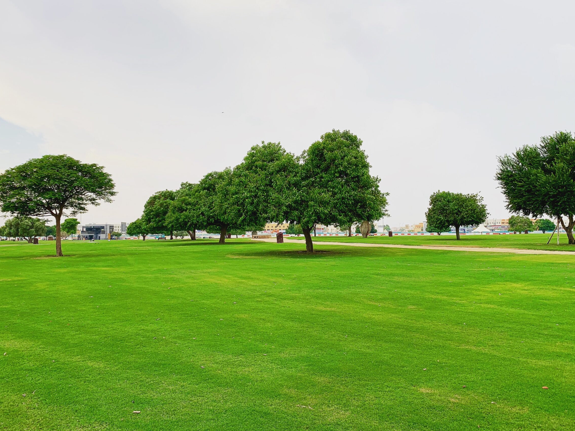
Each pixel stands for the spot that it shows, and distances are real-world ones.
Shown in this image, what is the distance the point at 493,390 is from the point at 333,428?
2566 mm

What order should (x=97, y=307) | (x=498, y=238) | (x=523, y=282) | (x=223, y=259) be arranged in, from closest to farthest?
(x=97, y=307) → (x=523, y=282) → (x=223, y=259) → (x=498, y=238)

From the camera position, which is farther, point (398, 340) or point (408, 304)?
point (408, 304)

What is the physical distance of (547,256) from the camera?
26708 millimetres

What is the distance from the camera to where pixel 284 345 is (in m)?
7.19

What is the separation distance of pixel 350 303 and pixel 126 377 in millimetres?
7008

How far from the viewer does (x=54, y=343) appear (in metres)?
7.39

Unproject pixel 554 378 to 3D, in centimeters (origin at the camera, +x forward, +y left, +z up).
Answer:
(548, -410, -251)

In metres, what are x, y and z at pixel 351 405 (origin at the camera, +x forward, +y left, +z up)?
(4.77, -0.85, -2.53)

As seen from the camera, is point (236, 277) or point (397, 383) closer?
point (397, 383)

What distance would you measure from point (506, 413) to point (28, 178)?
130 feet

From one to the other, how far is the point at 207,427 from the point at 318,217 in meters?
25.8

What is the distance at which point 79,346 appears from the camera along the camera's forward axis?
7.22 metres

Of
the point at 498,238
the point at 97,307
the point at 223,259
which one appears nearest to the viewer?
the point at 97,307

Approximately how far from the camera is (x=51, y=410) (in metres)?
4.75

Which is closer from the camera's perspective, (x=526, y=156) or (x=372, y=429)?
(x=372, y=429)

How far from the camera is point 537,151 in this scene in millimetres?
43067

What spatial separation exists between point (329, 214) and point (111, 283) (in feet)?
61.5

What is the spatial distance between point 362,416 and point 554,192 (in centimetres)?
4384

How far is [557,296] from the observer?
37.7 ft

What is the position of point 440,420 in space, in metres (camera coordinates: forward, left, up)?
(4.39, -1.88, -2.51)

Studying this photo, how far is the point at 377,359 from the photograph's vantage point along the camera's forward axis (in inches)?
251

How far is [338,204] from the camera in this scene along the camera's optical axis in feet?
97.6
